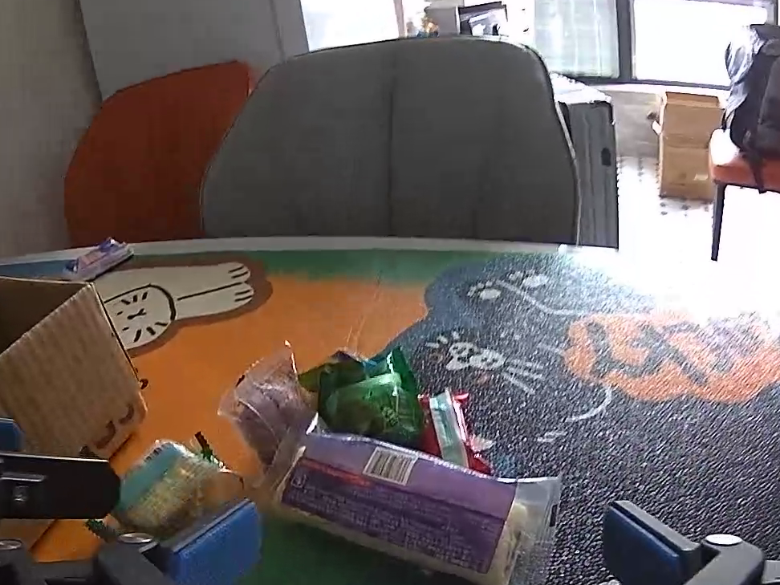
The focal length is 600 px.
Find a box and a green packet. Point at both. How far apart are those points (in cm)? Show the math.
Box: pixel (25, 351), depth ≈ 26.3 cm
Green packet: pixel (363, 395), depth ≈ 31.2 cm
Offset across the image ≈ 18.0 cm
Depth offset = 31.2 − 26.3 = 4.9 cm
Total distance = √(offset across the image² + depth offset²) = √(18.0² + 4.9²) = 18.7 cm
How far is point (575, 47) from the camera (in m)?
2.77
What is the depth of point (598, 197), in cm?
120.1
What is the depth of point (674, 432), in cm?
30.5
